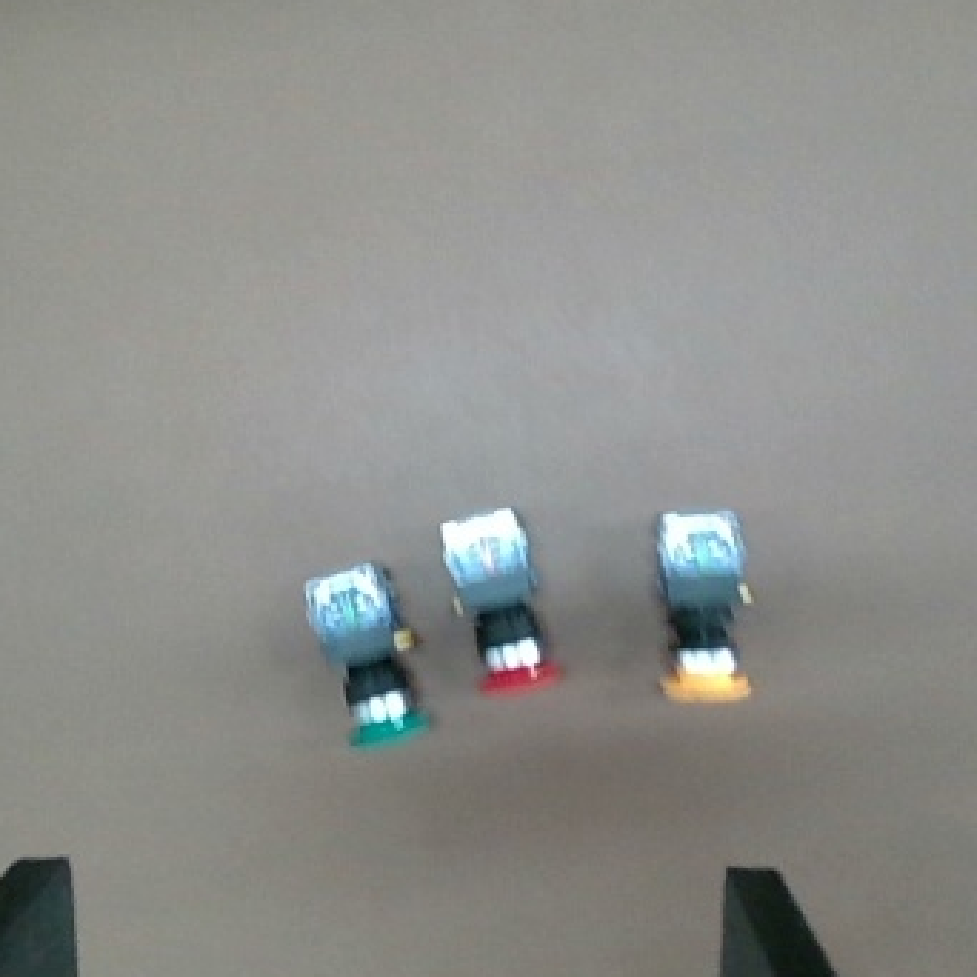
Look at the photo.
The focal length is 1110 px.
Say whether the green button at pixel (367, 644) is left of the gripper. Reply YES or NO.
YES.
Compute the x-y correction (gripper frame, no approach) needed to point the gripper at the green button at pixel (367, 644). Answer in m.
Left 0.037 m, down 0.045 m.
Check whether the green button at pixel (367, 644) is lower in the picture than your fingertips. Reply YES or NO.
NO.
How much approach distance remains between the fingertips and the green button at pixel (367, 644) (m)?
About 0.324 m.
